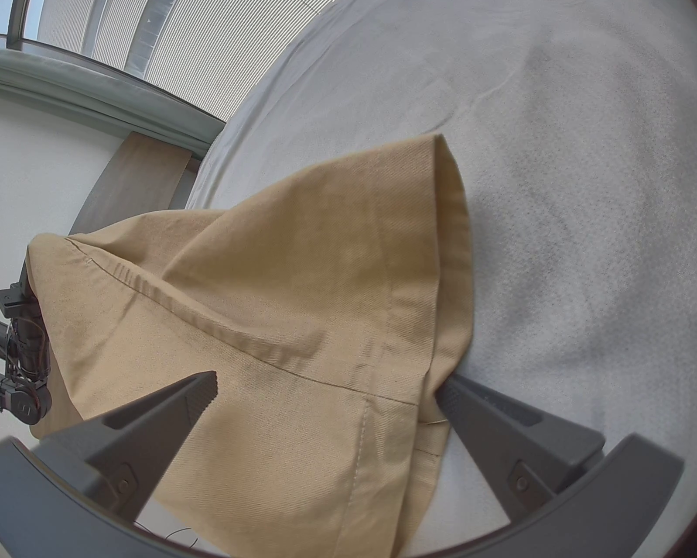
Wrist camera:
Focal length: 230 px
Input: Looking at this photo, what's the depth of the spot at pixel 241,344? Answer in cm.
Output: around 11.2 cm
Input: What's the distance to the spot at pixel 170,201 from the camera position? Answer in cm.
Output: around 85.7 cm
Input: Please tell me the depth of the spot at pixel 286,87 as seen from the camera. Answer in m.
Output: around 0.317 m
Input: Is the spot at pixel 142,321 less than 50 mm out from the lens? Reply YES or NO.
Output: NO
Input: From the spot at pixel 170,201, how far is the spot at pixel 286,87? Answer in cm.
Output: around 93.3 cm
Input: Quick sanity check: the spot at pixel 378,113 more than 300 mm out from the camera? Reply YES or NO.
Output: NO
